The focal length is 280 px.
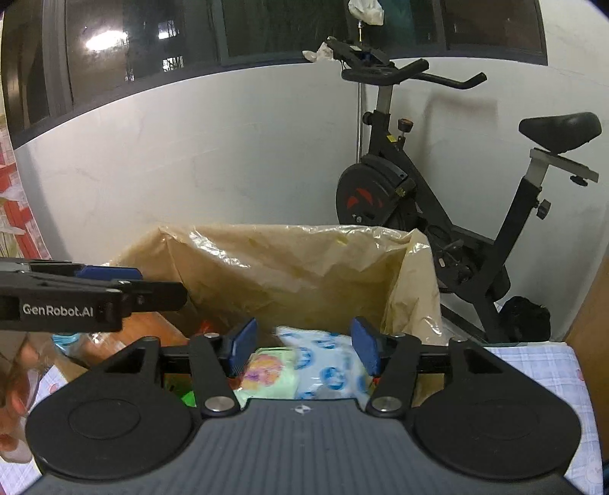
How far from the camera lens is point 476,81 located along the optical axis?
680 millimetres

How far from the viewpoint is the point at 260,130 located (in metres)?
1.080

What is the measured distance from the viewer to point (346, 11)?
1101 mm

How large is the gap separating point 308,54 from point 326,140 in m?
0.444

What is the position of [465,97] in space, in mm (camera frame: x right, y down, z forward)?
(596, -573, 804)

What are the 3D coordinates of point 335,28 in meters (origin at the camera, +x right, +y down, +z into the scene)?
(0.173, -1.194, 1.156)

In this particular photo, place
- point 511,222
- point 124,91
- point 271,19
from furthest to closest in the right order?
point 271,19 > point 124,91 > point 511,222

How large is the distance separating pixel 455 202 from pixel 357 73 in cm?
66.5

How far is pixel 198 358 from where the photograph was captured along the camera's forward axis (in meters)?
0.078

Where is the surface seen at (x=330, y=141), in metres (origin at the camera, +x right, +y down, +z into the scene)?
(0.132, -0.524, 1.252)

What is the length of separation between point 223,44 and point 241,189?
664 millimetres

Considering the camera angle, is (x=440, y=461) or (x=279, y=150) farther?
(x=279, y=150)

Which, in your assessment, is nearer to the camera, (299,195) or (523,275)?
(523,275)

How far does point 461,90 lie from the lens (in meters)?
0.805

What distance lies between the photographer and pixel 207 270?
292 millimetres

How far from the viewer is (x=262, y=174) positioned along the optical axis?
3.805ft

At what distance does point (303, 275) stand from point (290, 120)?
3.463ft

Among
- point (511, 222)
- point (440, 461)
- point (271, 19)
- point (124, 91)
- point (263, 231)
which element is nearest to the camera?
point (440, 461)

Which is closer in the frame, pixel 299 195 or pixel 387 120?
pixel 387 120

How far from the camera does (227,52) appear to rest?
97.4cm

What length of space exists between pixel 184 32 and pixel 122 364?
1.342 m

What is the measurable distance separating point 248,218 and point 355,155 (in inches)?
24.30

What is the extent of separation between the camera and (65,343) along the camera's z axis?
16.8 centimetres
